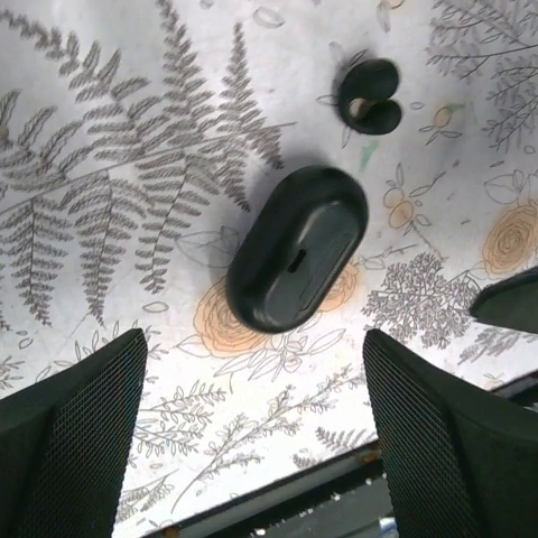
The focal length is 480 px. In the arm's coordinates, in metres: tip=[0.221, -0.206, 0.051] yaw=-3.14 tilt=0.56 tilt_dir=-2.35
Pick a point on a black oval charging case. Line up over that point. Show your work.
Black oval charging case: pixel (303, 238)
Where the gripper would land: (226, 291)
Error right in the picture ~ 0.024 m
Error up in the picture ~ 0.022 m
Picture right, in the arm's axes = (cos(yaw), sin(yaw)) = (cos(-3.14), sin(-3.14)) = (-1.000, -0.002)
Picture up, in the arm's axes = (-sin(yaw), cos(yaw)) = (0.002, -1.000)
Move = error right * picture right + error up * picture up = 0.024 * (-1.000, -0.002) + 0.022 * (0.002, -1.000) = (-0.024, -0.022) m
Target = tip + move = (0.221, -0.206) + (-0.024, -0.022) = (0.197, -0.228) m
Distance to move = sqrt((-0.024)**2 + (-0.022)**2) = 0.033 m
Lined up before moving (within 0.02 m)? 0.033 >= 0.02, so no
